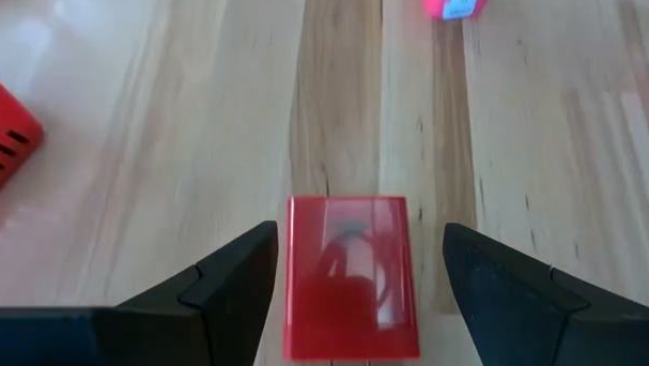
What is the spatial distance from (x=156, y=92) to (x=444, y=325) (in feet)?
0.566

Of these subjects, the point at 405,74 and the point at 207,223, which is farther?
the point at 405,74

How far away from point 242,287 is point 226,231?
0.262 feet

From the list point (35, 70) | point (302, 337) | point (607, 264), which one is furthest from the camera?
point (35, 70)

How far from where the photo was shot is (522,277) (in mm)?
69

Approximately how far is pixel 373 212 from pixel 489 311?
0.054 meters

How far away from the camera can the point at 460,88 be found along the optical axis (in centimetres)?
17.6

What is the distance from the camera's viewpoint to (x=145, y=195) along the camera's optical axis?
15.7cm

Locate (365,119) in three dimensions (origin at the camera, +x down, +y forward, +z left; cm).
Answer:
(-3.1, 17.0, -2.0)

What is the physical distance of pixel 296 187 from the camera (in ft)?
0.519

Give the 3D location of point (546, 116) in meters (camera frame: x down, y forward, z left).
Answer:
(-0.034, 0.171, -0.111)

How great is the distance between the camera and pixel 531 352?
6.7cm

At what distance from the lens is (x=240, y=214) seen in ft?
0.506

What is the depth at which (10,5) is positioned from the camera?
0.194 meters

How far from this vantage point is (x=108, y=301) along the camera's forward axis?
14.2 centimetres

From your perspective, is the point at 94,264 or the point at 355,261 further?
the point at 94,264

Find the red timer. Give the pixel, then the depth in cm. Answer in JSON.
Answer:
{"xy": [352, 277], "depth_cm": 11.9}

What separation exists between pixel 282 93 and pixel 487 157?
0.104 meters
